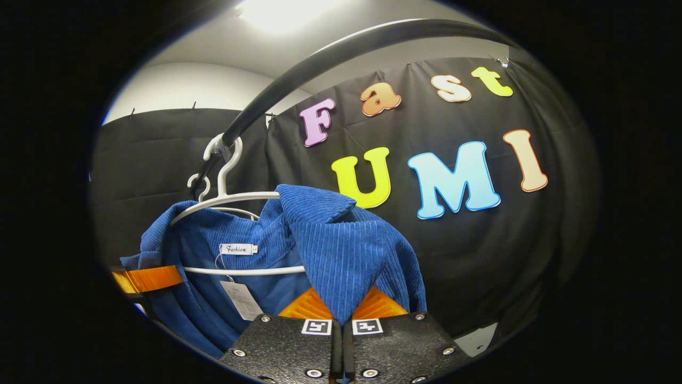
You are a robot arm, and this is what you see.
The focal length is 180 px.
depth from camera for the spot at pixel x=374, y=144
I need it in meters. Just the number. 0.838
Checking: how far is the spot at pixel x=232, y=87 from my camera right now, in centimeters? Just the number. 147.6
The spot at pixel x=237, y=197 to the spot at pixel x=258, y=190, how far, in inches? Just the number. 49.3
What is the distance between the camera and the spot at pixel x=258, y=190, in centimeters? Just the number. 129.0
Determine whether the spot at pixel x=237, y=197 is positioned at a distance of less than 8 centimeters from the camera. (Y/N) N
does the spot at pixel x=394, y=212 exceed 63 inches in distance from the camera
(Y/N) N
